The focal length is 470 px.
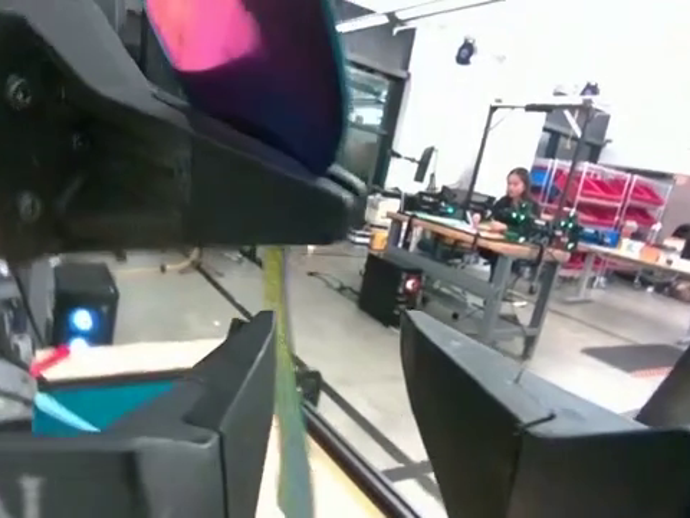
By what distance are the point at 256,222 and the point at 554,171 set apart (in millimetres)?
5175

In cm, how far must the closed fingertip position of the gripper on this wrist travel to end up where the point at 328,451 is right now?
47.1

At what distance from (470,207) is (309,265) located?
177.3cm

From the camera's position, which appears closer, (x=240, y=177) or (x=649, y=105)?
(x=240, y=177)

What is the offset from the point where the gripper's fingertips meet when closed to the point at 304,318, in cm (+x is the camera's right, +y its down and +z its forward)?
(-30.7, 41.8, 331.7)

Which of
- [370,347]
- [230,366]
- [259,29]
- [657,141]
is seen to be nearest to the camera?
[230,366]

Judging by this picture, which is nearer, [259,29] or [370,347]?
[259,29]

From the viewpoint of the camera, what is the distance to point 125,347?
673 mm

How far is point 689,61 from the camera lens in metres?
4.597

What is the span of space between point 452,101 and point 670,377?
11.783ft

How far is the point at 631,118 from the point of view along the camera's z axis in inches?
208.56

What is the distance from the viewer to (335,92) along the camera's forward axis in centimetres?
9.6

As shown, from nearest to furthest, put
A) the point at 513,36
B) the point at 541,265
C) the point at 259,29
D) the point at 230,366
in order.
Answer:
the point at 230,366
the point at 259,29
the point at 541,265
the point at 513,36

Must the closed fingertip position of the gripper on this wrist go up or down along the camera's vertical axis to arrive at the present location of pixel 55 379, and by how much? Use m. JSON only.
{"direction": "down", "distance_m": 0.127}

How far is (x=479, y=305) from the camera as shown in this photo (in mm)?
3744

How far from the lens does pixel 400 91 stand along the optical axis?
5.275 metres

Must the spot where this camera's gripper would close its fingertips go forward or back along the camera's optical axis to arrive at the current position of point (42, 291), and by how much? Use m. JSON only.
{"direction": "forward", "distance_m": 1.436}

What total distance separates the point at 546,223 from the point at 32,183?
3720mm

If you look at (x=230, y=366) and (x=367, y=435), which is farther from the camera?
(x=367, y=435)

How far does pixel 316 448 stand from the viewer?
0.541 meters

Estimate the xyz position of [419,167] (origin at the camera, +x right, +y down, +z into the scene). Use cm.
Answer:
(68.8, -86.1, 447.3)

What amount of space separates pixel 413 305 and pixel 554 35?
124.64 inches

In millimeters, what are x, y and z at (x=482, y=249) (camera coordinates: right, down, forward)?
(1019, -71, 3599)

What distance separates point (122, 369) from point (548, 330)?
435.3 centimetres

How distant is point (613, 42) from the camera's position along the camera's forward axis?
15.183ft

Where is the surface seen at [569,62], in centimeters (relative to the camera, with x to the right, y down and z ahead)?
(225.0, -197.2, 484.7)

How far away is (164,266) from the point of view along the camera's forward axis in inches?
155.04
